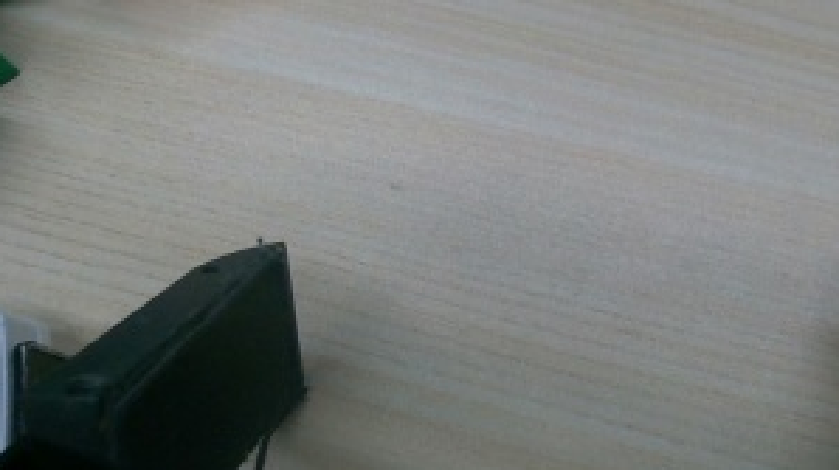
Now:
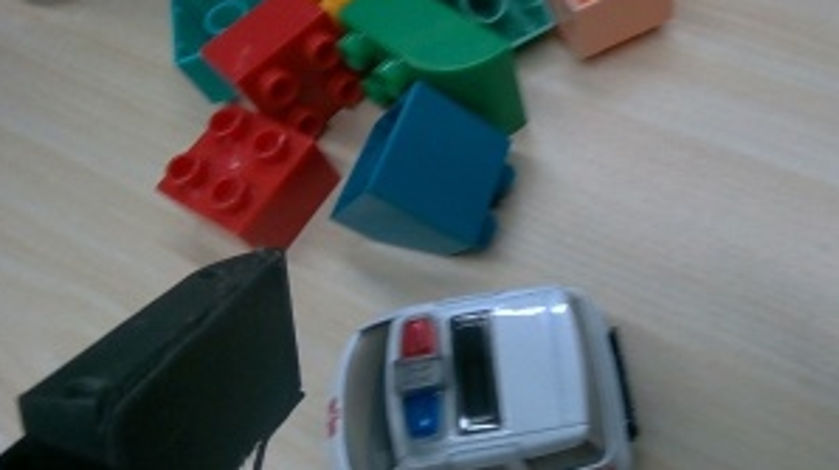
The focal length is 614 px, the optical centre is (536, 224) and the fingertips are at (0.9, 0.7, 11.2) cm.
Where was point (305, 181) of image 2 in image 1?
out of view
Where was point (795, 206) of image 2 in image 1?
[366, 140]
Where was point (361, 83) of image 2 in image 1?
out of view
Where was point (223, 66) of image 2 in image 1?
out of view
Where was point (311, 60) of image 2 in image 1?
out of view
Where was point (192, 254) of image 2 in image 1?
out of view
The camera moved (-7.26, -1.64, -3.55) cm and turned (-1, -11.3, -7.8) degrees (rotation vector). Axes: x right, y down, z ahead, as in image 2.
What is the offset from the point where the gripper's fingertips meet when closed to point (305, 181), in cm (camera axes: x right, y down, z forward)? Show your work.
Same point in image 1: out of view, so can't triangulate
Estimated depth ≈ 16.4 cm
Right of the camera = (x − centre x) × depth / focal length = (305 − 536) × 16.4 / 614 = -6.2 cm
Down from the camera = (y − centre y) × depth / focal length = (181 − 224) × 16.4 / 614 = -1.1 cm
Offset = (right, down, depth) − fingertips = (-6.2, -1.1, 16.4) − (0.9, 0.7, 11.2) = (-7.1, -1.8, 5.2) cm
Would closing now pinch that exact spot? no
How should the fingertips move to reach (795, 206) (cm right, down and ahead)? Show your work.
Same point in image 1: (366, 140)
Lens distortion: small
Without the rotation = (366, 140) rotated by (1, 11.3, 7.8) degrees = (504, 118)
Parallax in x = 504 − 795 = -291 px
Pixels from centre = 504 − 536 = -32 px
Depth = (focal length × move right − pixels from centre × move ahead) / parallax = (614 × (-7.26) − (-32) × (-3.55)) / (-291) = (-4457.64 − 113.6) / (-291) = -4571.24 / (-291) = 15.7 cm
Right of the camera = (x − centre x) × depth / focal length = (795 − 536) × 15.7 / 614 = 6.6 cm
Down from the camera = (y − centre y) × depth / focal length = (206 − 224) × 15.7 / 614 = -0.5 cm
Offset = (right, down, depth) − fingertips = (6.6, -0.5, 15.7) − (0.9, 0.7, 11.2) = (5.7, -1.2, 4.5) cm
Would closing now pinch that exact spot? no
